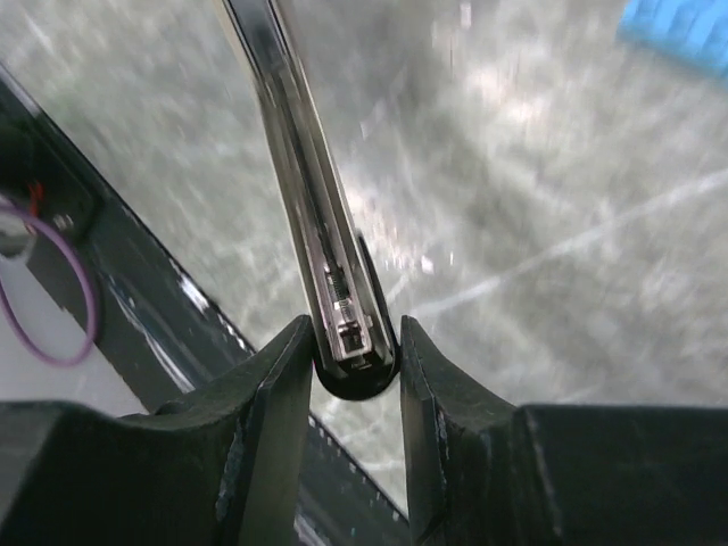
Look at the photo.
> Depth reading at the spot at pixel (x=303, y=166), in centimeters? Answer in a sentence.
The camera sees the spot at pixel (x=303, y=166) at a depth of 14.2 centimetres.
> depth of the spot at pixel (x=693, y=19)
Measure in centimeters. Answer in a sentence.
The distance between the camera and the spot at pixel (x=693, y=19) comes out to 19.2 centimetres.
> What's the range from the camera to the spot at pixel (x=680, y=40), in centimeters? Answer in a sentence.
The distance between the camera and the spot at pixel (x=680, y=40) comes out to 19.5 centimetres.
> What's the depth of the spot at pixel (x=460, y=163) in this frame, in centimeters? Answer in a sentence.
The spot at pixel (x=460, y=163) has a depth from the camera of 25.6 centimetres.
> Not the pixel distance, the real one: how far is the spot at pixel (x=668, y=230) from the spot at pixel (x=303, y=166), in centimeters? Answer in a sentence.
The estimated distance from the spot at pixel (x=303, y=166) to the spot at pixel (x=668, y=230) is 18.5 centimetres.
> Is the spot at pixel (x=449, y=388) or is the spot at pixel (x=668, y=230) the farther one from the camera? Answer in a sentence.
Between the spot at pixel (x=668, y=230) and the spot at pixel (x=449, y=388), the one that lies farther from the camera is the spot at pixel (x=668, y=230).
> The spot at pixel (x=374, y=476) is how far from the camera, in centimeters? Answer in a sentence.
The spot at pixel (x=374, y=476) appears at a camera distance of 29.7 centimetres.
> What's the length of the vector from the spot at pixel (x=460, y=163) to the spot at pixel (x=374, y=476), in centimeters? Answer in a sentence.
The 3D distance between the spot at pixel (x=460, y=163) and the spot at pixel (x=374, y=476) comes to 20.8 centimetres.
